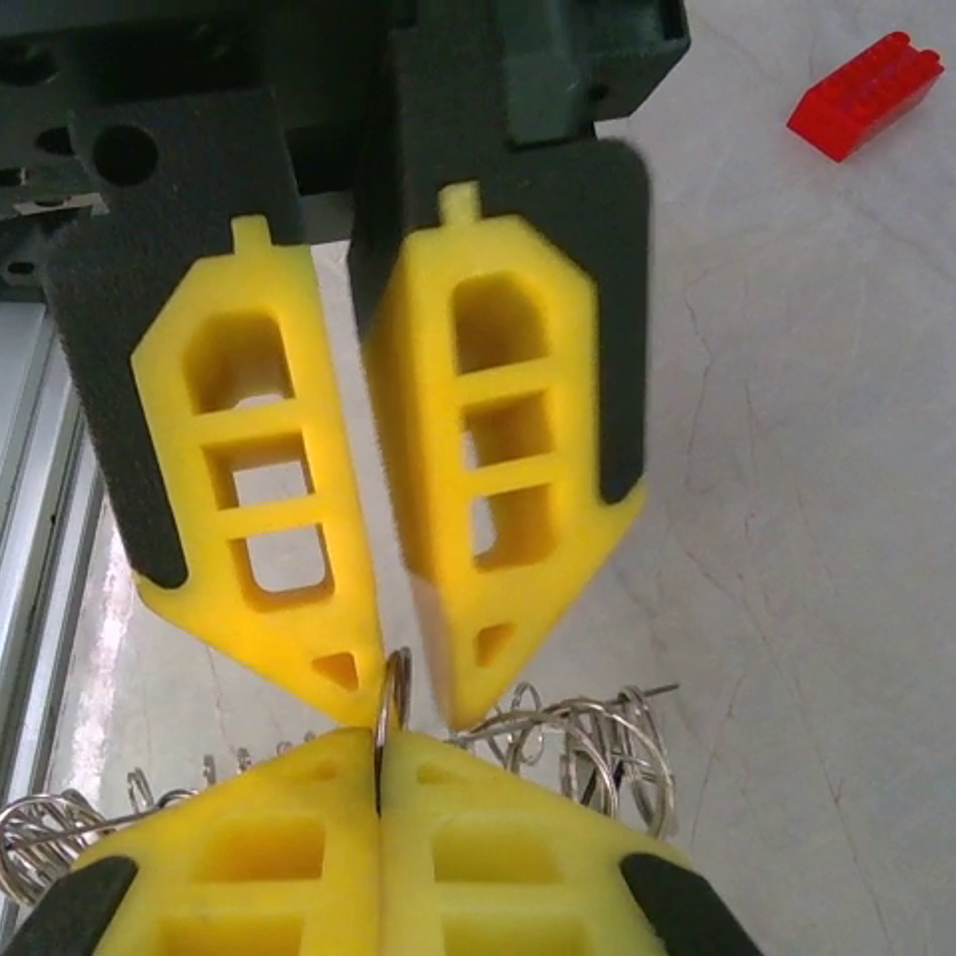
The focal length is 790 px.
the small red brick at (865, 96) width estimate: 3.5 cm
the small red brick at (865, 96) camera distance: 34.8 cm
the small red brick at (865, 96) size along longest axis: 6.8 cm
